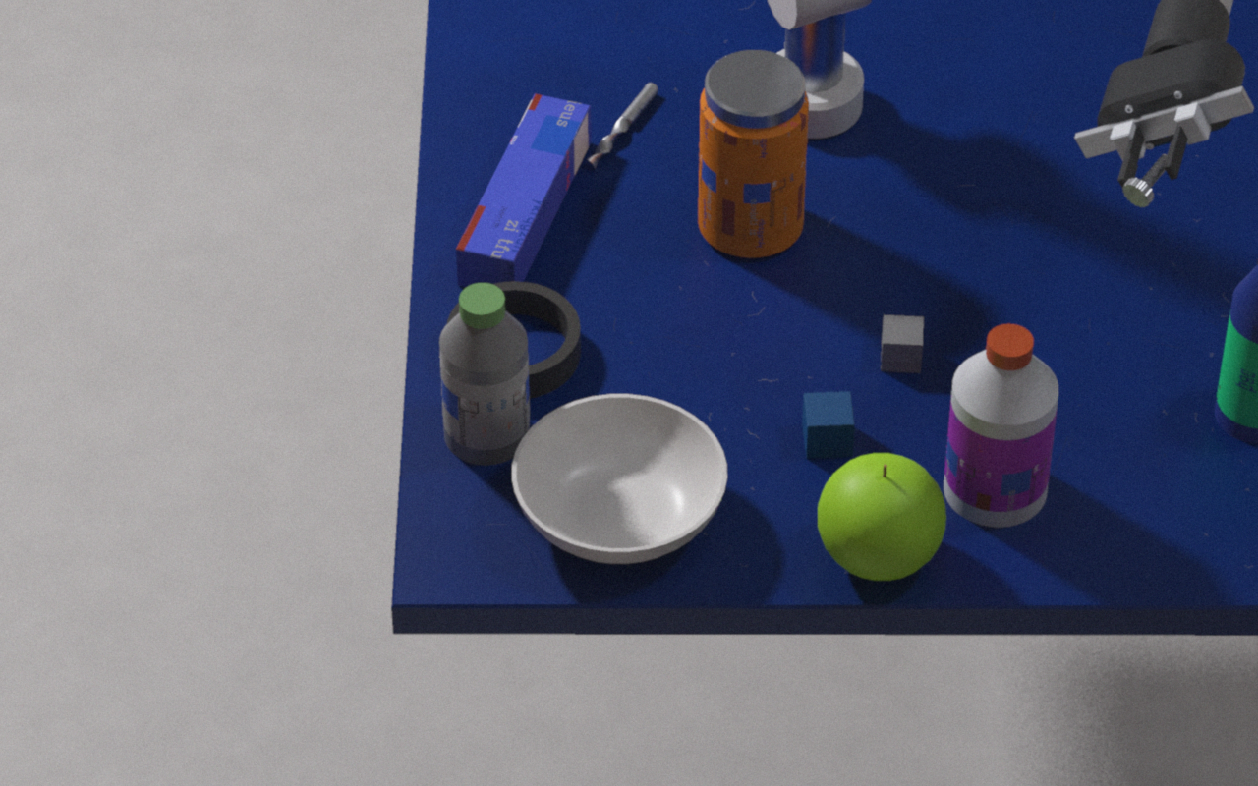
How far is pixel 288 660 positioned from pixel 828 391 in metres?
1.15

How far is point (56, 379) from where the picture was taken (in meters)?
3.90

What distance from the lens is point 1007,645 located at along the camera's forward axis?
143.65 inches

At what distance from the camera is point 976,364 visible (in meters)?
2.47

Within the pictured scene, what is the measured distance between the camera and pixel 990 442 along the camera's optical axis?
2476 millimetres

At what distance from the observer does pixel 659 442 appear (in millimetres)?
2561

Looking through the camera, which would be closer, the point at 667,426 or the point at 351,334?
the point at 667,426

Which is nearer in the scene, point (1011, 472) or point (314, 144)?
point (1011, 472)

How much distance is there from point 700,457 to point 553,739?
1071 mm

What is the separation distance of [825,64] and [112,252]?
1.44 metres

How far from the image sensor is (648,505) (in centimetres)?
254.0

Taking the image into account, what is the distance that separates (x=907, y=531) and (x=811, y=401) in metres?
0.16

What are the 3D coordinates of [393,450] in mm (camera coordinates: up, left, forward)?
(-58, 237, 3828)

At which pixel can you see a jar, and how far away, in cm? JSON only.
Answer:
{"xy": [753, 153], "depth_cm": 263.2}

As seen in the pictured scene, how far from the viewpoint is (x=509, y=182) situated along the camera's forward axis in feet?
8.90

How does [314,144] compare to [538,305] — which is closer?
[538,305]

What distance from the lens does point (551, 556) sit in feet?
8.25

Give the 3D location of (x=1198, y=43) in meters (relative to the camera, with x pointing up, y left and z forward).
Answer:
(0.220, -0.358, 2.386)
